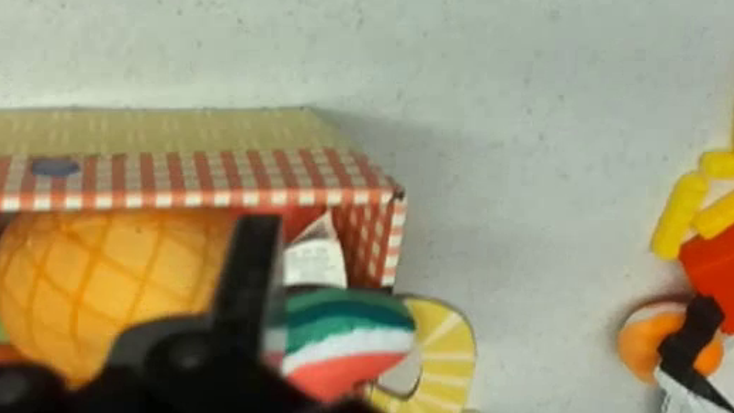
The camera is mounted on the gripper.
**depth from camera for the spot at pixel x=526, y=26
(Unit: cm)**
48.3 centimetres.

**Determine whether the spot at pixel x=176, y=267 is positioned at a distance of less than 20 centimetres from the camera.**
No.

**camera to the spot at pixel x=439, y=234 distance pls
(Unit: cm)**
55.3 centimetres.

**What distance separates the spot at pixel x=173, y=30 from the spot at pixel x=439, y=234? (Unit: cm)**
18.5 centimetres.

**Which is at less depth: the spot at pixel x=565, y=293 or the spot at pixel x=173, y=30?**
The spot at pixel x=173, y=30.

